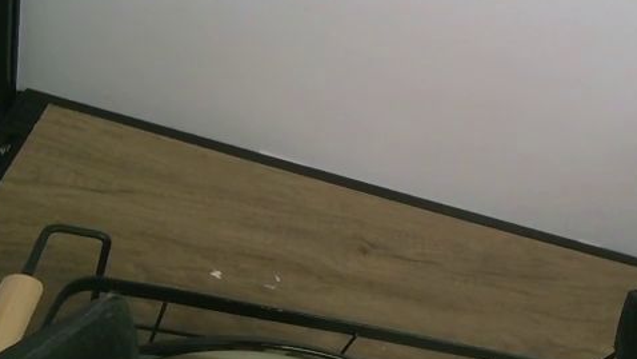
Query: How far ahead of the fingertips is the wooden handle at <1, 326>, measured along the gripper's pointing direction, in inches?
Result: About 4.0 in.
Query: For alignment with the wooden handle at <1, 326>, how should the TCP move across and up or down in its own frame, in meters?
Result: To center the wooden handle at <1, 326> on the tool axis, the gripper moves 0.166 m left and 0.102 m down.
